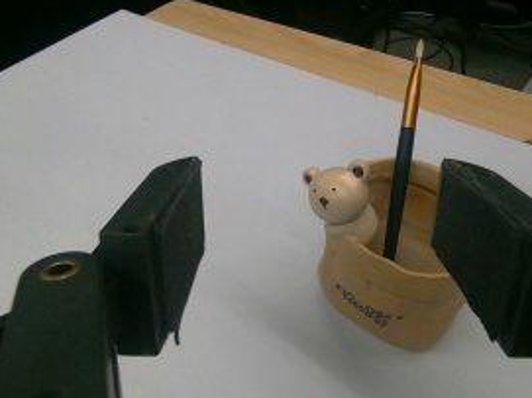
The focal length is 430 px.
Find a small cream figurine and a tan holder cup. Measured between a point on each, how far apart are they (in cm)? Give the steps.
Small cream figurine: pixel (340, 193), depth ≈ 18.6 cm
Tan holder cup: pixel (397, 297), depth ≈ 19.5 cm
Gap in the image plane ≈ 5.5 cm
Depth gap = 19.5 − 18.6 = 0.9 cm
Distance = √(gap in the image plane² + depth gap²) = √(5.5² + 0.9²) = 5.6 cm
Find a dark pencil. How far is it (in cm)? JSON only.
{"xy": [395, 216], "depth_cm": 21.4}
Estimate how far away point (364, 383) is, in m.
0.23
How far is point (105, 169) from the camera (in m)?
0.37
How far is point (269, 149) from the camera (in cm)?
36.2
